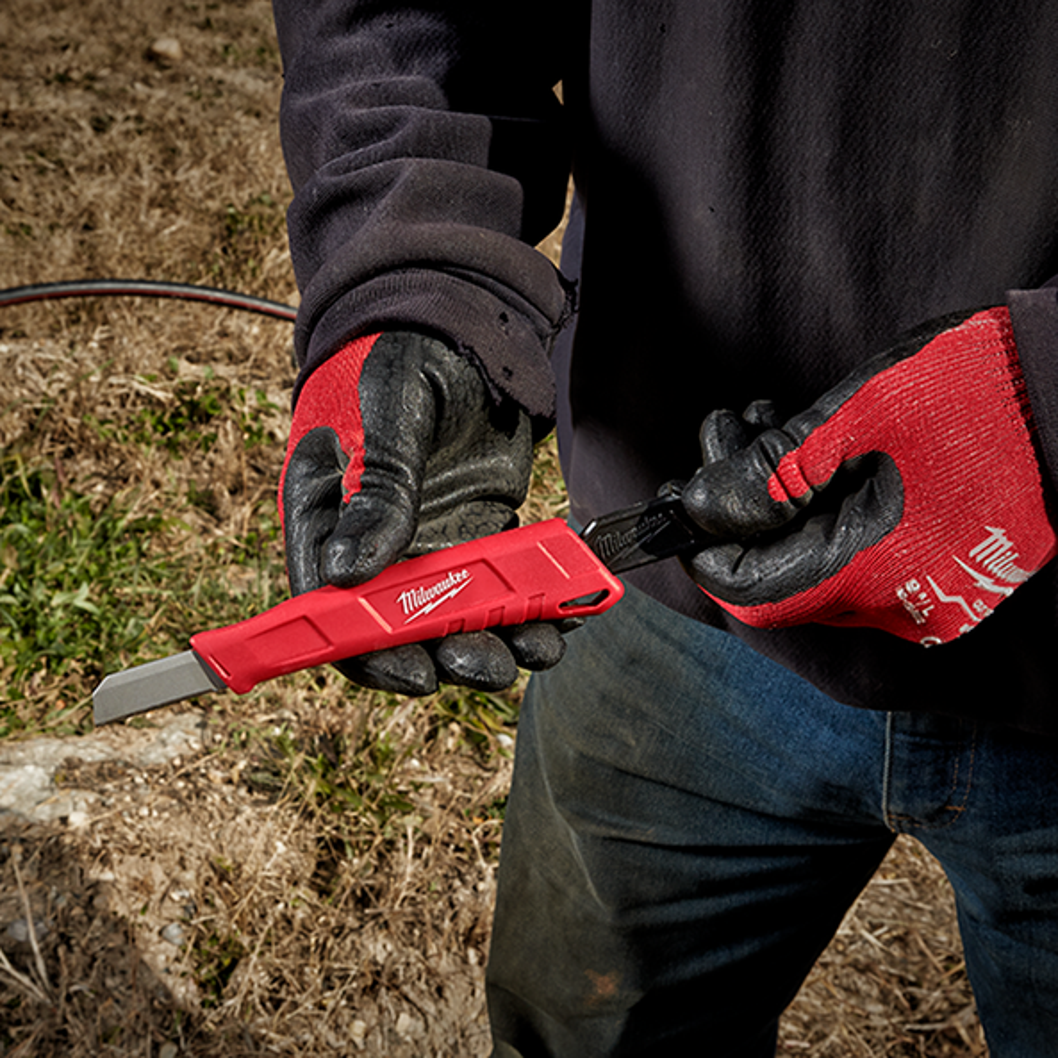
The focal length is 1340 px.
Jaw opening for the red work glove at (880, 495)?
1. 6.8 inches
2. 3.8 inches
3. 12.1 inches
2.
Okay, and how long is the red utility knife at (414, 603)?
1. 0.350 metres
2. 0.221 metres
2.
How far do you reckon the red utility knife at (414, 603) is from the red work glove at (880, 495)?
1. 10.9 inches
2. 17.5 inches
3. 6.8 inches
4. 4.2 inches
3.
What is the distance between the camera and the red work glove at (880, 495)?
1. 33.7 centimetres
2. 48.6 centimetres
2.
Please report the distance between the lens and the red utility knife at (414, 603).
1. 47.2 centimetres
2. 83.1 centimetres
1.
